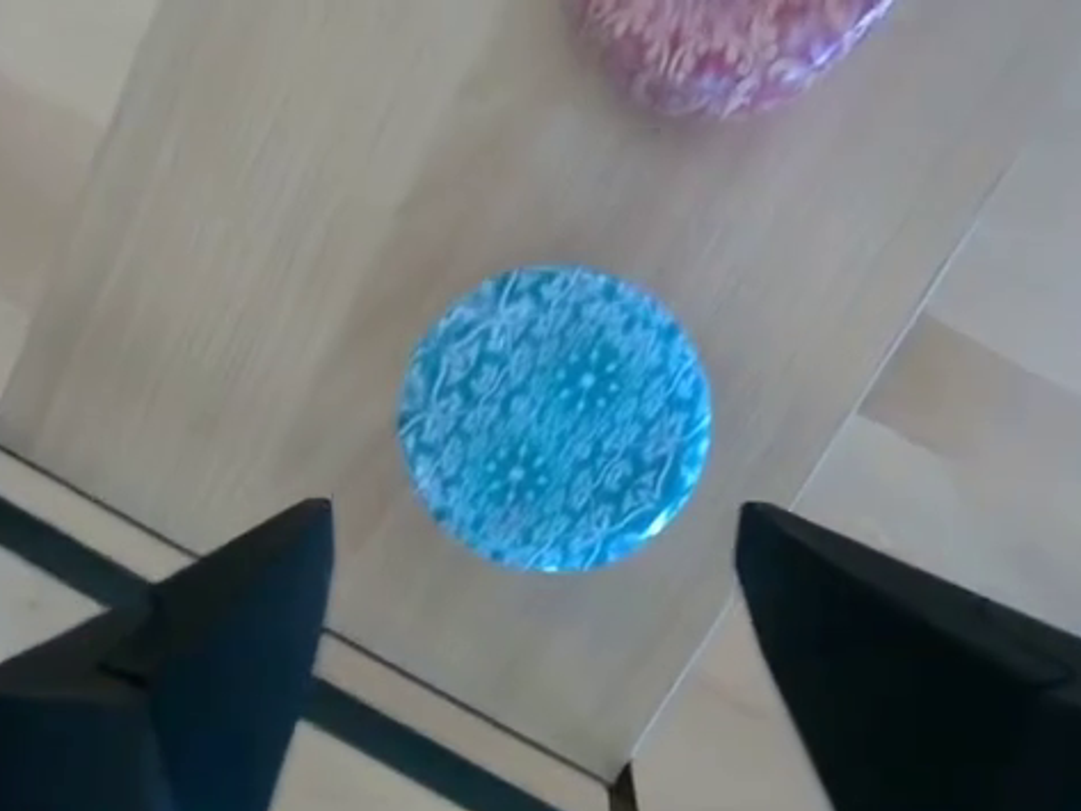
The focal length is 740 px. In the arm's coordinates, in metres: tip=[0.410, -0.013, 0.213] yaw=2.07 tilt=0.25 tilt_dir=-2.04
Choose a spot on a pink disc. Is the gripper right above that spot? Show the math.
Pink disc: pixel (730, 49)
Spot straight below the gripper: (557, 474)
Offset right in the image: about 0.030 m
Offset up in the image: about 0.077 m
Image right, in the arm's axes = (cos(yaw), sin(yaw)) = (cos(2.07), sin(2.07)) = (-0.479, 0.878)
Image up, in the arm's axes = (-sin(yaw), cos(yaw)) = (-0.878, -0.479)
Move = offset right * image right + offset up * image up = 0.030 * (-0.479, 0.878) + 0.077 * (-0.878, -0.479) = (-0.082, -0.011) m
Goal = tip + move = (0.410, -0.013) + (-0.082, -0.011) = (0.328, -0.024) m
Length of the move = sqrt((-0.082)^2 + (-0.011)^2) = 0.083 m
Lined up (within 0.02 m)? 0.083 >= 0.02, so no
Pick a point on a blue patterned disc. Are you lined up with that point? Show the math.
Blue patterned disc: pixel (551, 416)
Spot straight below the gripper: (557, 474)
Offset right in the image: about 0.000 m
Offset up in the image: about 0.012 m
Image right, in the arm's axes = (cos(yaw), sin(yaw)) = (cos(2.07), sin(2.07)) = (-0.479, 0.878)
Image up, in the arm's axes = (-sin(yaw), cos(yaw)) = (-0.878, -0.479)
Move = offset right * image right + offset up * image up = 0.000 * (-0.479, 0.878) + 0.012 * (-0.878, -0.479) = (-0.011, -0.006) m
Goal = tip + move = (0.410, -0.013) + (-0.011, -0.006) = (0.399, -0.019) m
Length of the move = sqrt((-0.011)^2 + (-0.006)^2) = 0.013 m
Lined up (within 0.02 m)? 0.013 < 0.02, so yes
